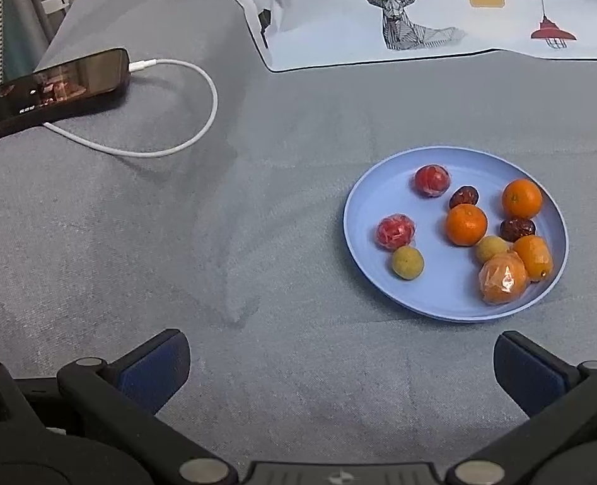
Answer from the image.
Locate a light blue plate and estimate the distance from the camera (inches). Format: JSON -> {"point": [378, 204], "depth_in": 16.6}
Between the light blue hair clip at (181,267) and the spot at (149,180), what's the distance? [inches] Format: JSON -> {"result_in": null}
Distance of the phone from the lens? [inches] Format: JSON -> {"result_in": 12.3}
